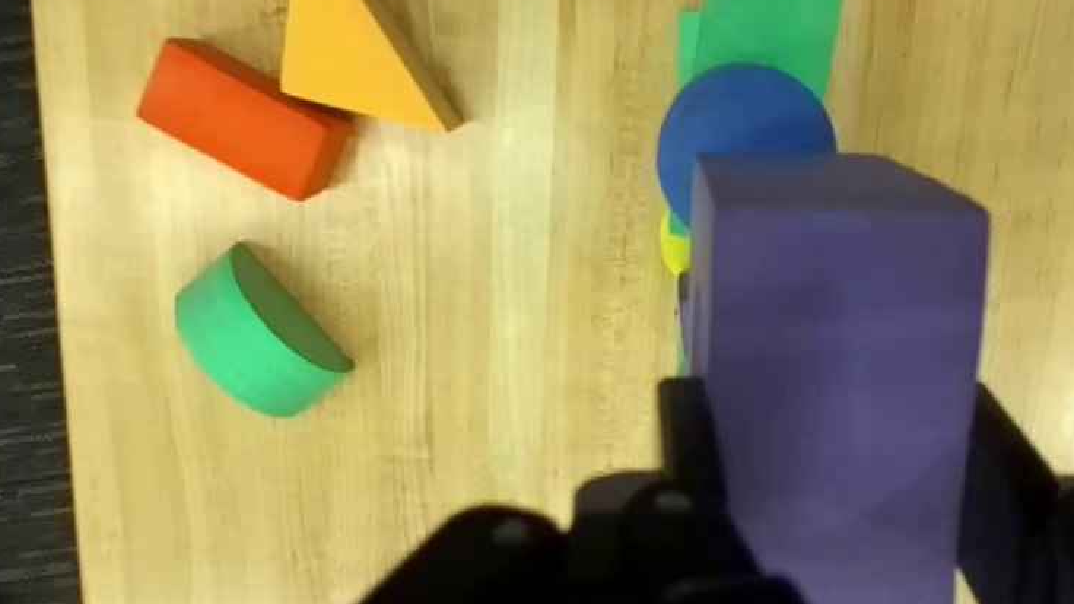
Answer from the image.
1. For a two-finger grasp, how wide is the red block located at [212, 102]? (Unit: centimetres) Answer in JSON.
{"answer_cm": 4.1}
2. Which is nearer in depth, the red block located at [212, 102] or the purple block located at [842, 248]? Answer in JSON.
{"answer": "purple block"}
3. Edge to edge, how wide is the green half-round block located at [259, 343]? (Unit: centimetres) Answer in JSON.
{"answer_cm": 5.2}
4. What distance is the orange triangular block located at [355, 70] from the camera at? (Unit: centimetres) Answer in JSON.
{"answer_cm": 44.5}
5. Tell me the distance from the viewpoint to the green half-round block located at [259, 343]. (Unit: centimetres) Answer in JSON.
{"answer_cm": 47.3}
